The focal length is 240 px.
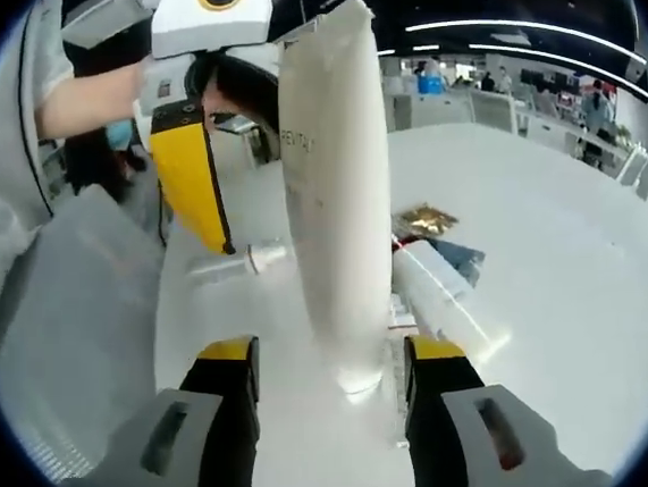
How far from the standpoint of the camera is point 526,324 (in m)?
0.150

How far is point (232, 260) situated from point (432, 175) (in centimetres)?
37.7

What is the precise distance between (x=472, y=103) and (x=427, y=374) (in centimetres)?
217.7

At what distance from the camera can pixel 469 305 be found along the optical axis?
0.143 m

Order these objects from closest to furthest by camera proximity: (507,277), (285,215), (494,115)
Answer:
(507,277) < (285,215) < (494,115)

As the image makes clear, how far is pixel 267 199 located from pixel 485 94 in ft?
6.221

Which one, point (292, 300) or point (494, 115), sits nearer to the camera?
point (292, 300)

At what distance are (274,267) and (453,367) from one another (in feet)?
0.741

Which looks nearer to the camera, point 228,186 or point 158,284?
point 158,284

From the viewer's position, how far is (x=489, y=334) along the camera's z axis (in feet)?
0.402

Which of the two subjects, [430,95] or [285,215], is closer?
[285,215]

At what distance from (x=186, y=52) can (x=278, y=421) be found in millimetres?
247

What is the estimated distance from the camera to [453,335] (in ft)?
0.458

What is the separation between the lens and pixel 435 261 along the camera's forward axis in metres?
0.181

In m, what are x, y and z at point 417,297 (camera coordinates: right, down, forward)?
(0.071, 0.042, 0.172)

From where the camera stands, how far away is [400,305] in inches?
6.72

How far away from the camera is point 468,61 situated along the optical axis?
3.200 metres

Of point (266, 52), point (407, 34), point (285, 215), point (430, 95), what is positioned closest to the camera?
point (266, 52)

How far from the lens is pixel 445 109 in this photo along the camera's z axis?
205.4 cm

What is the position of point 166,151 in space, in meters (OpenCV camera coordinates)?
(-0.072, -0.041, 0.087)

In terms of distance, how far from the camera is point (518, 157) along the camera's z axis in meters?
0.464

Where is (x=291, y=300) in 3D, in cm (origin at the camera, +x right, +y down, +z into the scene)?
(-3.2, 5.5, 22.8)

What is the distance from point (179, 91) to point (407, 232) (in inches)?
10.75
